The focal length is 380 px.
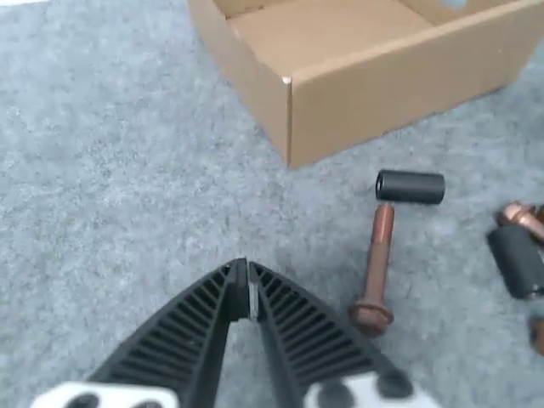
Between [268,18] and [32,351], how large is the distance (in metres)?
0.299

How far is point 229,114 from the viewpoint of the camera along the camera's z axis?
27.0 cm

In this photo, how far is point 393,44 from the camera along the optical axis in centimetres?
19.4

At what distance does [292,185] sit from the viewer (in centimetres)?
23.3

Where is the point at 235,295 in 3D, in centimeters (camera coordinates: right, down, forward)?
(-1.1, 2.8, 11.7)

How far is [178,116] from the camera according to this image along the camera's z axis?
27.0 centimetres

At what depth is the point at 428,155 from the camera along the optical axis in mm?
245

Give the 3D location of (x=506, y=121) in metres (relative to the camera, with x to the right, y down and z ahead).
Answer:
(0.160, -0.057, 0.262)

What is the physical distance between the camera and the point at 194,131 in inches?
10.27

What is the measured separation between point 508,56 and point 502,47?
1.7 centimetres

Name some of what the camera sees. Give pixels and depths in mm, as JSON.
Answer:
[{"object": "loose copper bolt", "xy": [376, 268], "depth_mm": 190}, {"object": "black sleeve", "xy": [410, 186], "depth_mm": 212}]

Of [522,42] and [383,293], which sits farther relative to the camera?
[522,42]

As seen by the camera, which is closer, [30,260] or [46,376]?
[46,376]

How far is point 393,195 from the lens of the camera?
215mm

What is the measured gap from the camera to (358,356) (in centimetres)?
8.6

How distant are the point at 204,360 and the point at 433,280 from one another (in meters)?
0.148

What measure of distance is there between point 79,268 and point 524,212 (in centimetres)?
23.5

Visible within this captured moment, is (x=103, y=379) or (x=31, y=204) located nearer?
(x=103, y=379)
